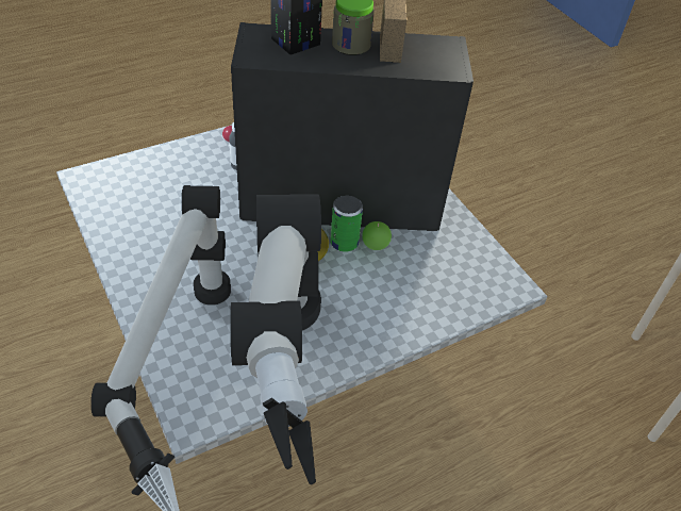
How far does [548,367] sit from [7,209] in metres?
2.00

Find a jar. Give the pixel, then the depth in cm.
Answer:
(352, 26), 140.3 cm

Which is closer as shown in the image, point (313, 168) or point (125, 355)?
point (125, 355)

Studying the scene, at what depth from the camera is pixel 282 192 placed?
1640mm

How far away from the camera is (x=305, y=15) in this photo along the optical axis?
1.40m

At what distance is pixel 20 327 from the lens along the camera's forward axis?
2.32 meters

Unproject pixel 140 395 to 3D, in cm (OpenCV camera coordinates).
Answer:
(-60.0, 42.1, 218.0)

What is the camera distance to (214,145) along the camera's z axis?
6.198 ft

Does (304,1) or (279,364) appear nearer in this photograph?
(279,364)

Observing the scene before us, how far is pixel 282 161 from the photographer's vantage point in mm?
1573

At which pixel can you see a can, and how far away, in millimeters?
[346, 223], 1587 millimeters

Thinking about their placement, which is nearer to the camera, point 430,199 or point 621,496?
point 430,199

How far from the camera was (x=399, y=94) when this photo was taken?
1441mm

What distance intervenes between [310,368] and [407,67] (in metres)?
0.63

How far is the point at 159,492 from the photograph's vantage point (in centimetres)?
113.4

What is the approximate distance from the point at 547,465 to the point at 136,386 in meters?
1.24

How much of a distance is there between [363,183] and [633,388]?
126.1 centimetres

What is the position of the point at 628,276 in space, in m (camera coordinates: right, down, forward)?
(1.046, 0.075, 2.631)

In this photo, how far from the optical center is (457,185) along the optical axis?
2909 mm

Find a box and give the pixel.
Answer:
(393, 30)
